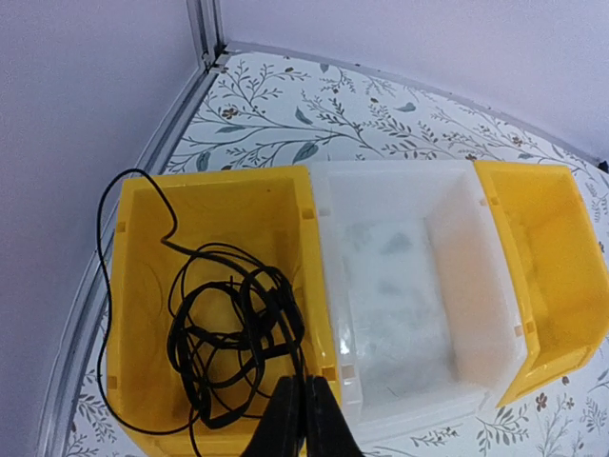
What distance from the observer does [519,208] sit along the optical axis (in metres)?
0.265

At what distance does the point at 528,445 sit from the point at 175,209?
1.164 ft

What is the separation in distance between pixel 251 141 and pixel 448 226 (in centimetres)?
19.1

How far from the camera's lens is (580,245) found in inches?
8.13

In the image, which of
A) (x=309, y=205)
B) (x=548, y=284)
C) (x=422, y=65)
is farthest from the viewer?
(x=422, y=65)

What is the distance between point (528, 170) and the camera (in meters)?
0.213

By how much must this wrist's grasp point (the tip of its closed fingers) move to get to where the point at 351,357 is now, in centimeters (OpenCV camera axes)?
(2.5, 1.5, 5.9)

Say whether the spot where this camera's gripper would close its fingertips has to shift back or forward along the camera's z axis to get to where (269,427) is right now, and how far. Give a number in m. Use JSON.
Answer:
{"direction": "back", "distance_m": 0.029}

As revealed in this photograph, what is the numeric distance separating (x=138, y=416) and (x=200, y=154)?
0.225 m

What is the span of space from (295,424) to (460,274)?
0.196 meters

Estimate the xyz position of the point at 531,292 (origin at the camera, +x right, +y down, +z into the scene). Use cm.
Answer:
(21.9, 6.5, 25.1)

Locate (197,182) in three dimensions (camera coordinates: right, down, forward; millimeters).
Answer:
(-63, -25, 188)

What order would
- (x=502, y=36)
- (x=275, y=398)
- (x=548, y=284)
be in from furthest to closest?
(x=502, y=36) → (x=548, y=284) → (x=275, y=398)

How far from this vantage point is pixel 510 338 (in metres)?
0.162

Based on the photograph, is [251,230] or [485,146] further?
[485,146]

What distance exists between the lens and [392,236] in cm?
26.4

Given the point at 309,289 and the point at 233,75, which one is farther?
the point at 233,75

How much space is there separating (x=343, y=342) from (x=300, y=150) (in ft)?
0.629

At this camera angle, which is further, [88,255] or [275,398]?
[88,255]

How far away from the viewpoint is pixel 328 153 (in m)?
0.298

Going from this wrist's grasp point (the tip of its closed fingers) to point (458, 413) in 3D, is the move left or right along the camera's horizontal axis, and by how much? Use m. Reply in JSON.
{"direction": "right", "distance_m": 0.105}

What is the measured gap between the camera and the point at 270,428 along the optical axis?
64 millimetres

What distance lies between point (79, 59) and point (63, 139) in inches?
2.66

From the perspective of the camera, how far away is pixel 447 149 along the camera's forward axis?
12.36 inches

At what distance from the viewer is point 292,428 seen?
0.214ft

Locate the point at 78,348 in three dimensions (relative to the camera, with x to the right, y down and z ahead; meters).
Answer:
(-0.192, 0.108, 0.220)

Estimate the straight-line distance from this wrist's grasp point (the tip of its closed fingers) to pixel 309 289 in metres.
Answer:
0.075
